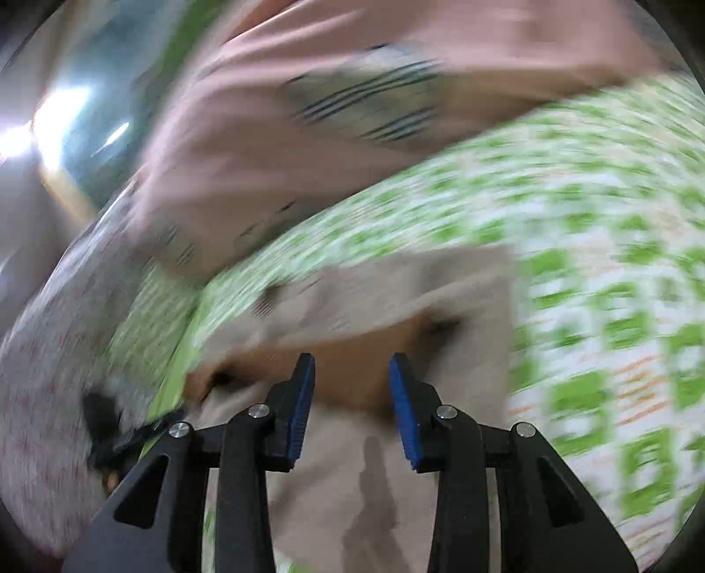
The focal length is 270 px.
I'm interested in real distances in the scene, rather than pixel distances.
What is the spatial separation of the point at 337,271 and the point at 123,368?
2.311 ft

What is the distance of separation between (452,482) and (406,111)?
1.134ft

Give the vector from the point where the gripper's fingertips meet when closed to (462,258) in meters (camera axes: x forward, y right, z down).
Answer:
(0.064, 0.085, -0.063)

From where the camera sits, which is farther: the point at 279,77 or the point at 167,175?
the point at 167,175

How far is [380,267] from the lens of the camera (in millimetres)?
268

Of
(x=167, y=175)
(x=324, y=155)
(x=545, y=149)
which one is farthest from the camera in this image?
(x=167, y=175)

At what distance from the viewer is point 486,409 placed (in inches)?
4.91

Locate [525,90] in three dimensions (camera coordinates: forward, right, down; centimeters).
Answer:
(20.3, 20.8, -24.0)

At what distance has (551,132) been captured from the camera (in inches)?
7.21

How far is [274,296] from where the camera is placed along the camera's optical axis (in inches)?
14.69

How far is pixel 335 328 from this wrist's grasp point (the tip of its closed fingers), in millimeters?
140

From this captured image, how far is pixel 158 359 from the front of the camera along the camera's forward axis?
1.968ft

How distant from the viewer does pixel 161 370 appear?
0.60 meters

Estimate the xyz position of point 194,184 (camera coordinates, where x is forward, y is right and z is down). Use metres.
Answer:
(0.402, -0.276, -0.193)

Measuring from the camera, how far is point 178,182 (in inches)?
16.02

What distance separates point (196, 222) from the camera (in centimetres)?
47.9

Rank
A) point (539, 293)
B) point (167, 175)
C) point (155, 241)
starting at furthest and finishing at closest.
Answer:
point (155, 241)
point (167, 175)
point (539, 293)

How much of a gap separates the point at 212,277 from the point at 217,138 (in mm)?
390

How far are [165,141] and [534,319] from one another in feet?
1.92

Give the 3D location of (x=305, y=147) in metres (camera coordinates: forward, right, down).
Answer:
(0.331, -0.060, -0.198)

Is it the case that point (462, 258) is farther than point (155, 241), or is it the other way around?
point (155, 241)

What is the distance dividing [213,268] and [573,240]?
2.194 ft

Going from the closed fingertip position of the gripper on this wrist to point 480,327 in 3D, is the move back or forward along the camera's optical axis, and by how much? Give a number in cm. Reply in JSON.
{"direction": "forward", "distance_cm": 2.4}

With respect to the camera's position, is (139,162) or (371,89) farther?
(139,162)

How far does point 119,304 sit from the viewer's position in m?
0.58

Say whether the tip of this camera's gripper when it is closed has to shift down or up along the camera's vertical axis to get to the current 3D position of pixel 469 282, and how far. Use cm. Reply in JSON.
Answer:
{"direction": "up", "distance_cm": 4.4}

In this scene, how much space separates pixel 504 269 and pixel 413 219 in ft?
0.41
